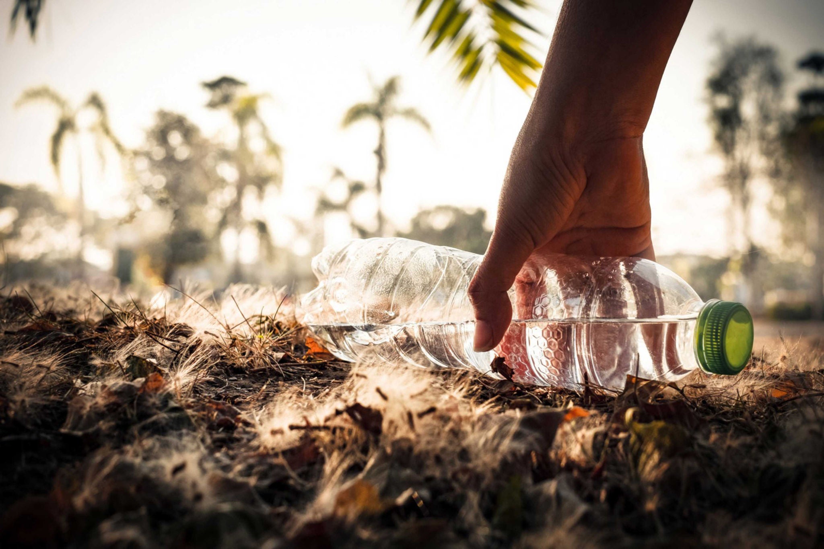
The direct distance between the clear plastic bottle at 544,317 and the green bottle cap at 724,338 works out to 9.1 cm.
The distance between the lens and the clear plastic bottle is 29.4 cm.
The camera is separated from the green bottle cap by 21.8 cm.
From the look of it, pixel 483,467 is 14.9 cm from the camera.
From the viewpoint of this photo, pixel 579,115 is 25.6 cm away.
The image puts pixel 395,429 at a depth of 16.2 cm.
